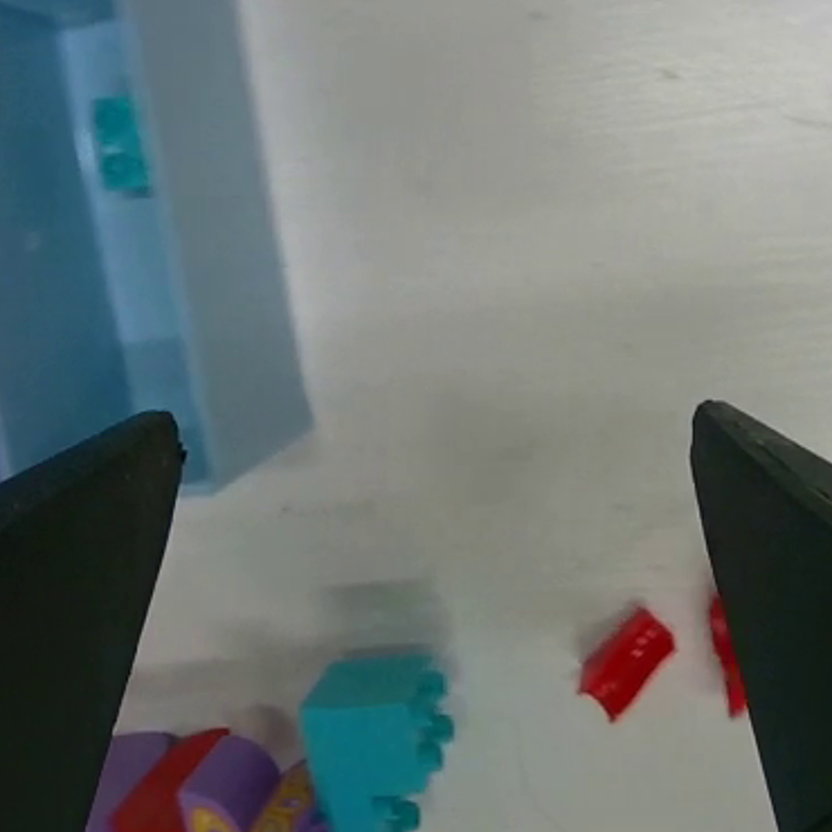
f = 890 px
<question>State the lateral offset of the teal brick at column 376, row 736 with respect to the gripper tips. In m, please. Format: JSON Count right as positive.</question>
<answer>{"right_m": -0.023}</answer>
